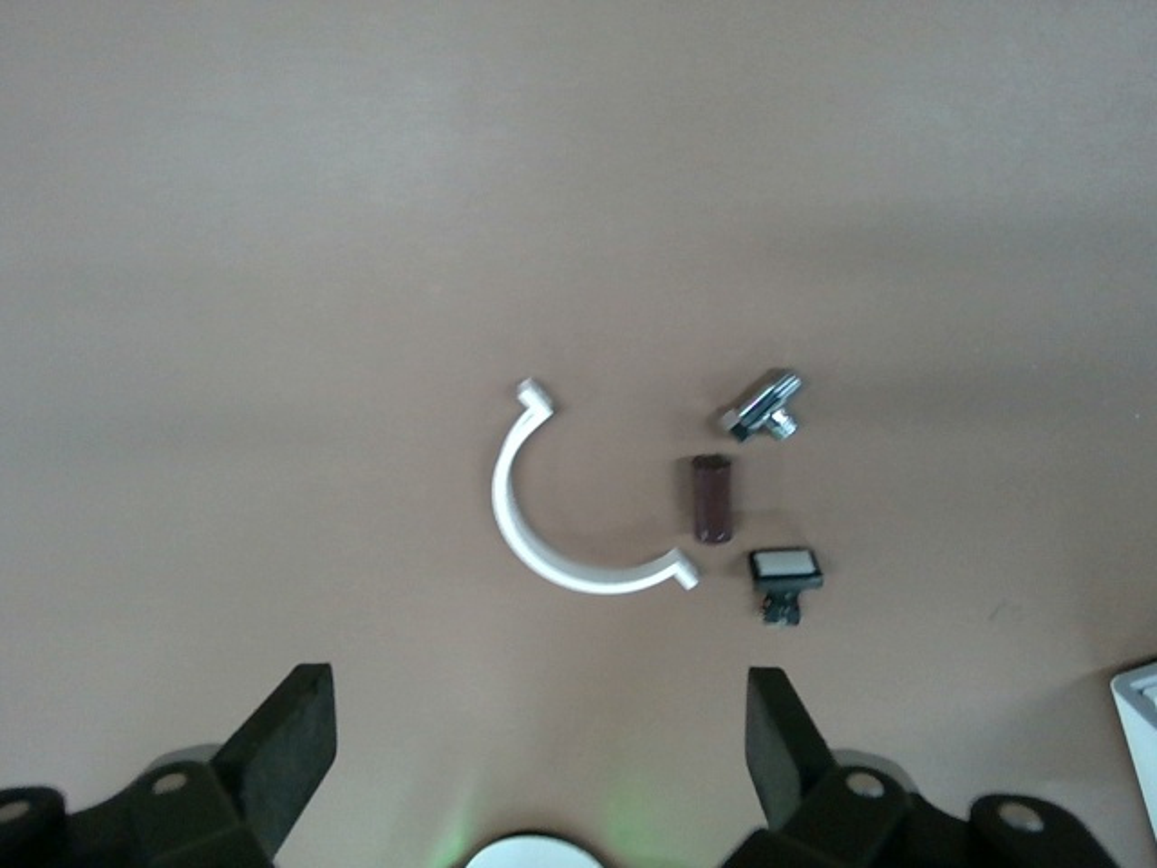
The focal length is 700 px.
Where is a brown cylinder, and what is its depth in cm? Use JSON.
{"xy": [709, 469], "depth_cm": 49.7}
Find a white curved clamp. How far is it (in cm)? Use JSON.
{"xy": [575, 577], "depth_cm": 54.1}
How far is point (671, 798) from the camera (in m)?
0.639
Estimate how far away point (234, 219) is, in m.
0.478
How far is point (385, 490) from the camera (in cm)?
54.5
